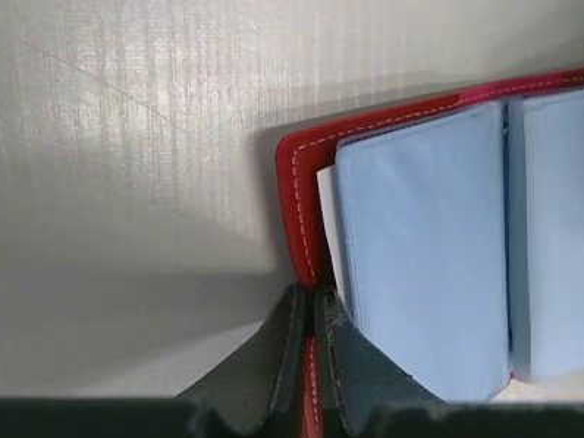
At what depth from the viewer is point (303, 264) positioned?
150 millimetres

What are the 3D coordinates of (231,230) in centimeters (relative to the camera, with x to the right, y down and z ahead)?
(-1.4, 0.3, 14.1)

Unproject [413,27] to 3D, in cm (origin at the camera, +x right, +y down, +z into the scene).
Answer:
(3.2, -5.1, 15.2)

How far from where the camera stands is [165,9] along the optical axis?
0.122m

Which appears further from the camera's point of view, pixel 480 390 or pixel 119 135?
pixel 480 390

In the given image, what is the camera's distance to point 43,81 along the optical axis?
0.115 metres

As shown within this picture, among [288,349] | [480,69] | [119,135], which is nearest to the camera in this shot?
[288,349]

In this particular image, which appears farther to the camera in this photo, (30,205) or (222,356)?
(222,356)

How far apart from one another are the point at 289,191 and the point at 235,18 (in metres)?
0.041

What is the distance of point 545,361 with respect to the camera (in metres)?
0.190

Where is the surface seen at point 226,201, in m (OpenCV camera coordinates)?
(-0.015, -0.004, 0.139)

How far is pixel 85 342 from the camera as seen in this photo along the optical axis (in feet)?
0.432

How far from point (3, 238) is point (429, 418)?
10.8 cm

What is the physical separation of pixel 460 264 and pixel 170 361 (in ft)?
0.287

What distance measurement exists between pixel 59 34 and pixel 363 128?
72mm

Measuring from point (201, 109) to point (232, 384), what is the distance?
68mm

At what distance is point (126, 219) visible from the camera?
0.129 meters

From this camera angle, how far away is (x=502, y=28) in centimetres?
16.7

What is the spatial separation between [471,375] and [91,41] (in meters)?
0.146

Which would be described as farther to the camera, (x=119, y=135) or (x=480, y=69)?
(x=480, y=69)

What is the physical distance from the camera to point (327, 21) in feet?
0.460

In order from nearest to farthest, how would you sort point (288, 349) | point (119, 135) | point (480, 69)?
point (288, 349)
point (119, 135)
point (480, 69)

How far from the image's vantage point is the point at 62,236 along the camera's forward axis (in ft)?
0.406
